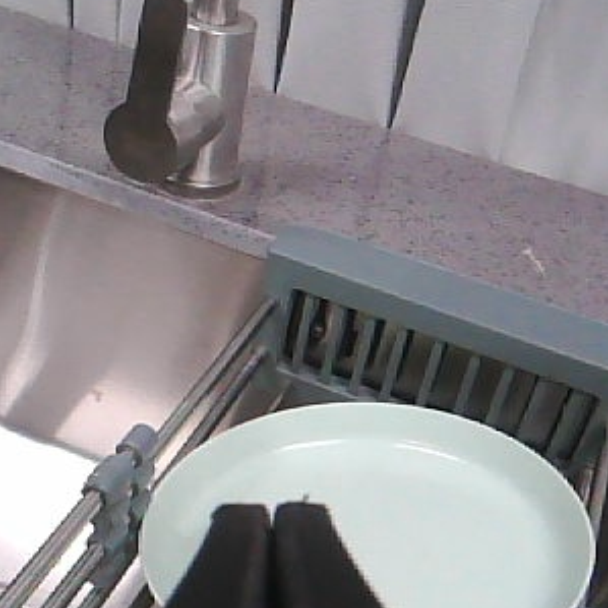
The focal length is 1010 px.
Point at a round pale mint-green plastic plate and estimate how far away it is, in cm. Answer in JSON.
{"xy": [468, 535], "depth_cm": 43.3}
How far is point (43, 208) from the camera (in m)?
0.570
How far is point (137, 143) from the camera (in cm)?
48.6
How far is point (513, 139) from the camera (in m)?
0.619
